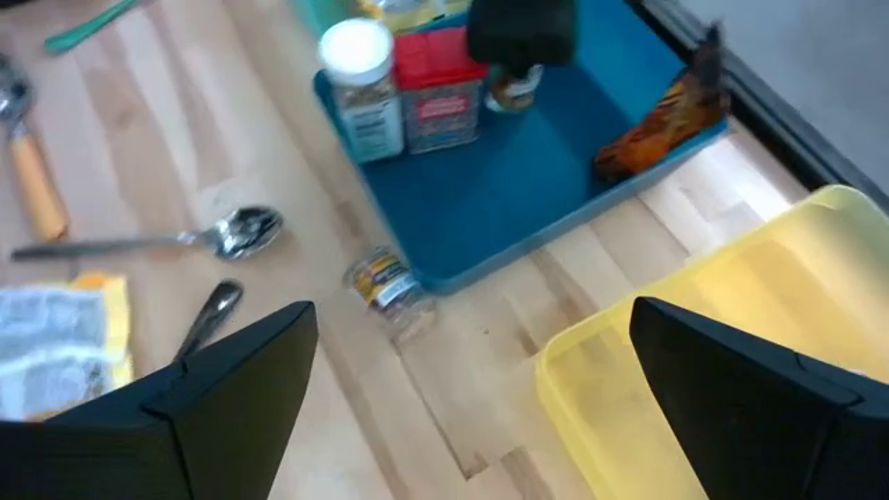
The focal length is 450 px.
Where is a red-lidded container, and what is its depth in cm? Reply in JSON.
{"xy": [439, 77], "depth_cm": 30.8}
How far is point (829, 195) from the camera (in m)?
0.304
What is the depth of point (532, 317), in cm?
32.8
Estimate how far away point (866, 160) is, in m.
1.426
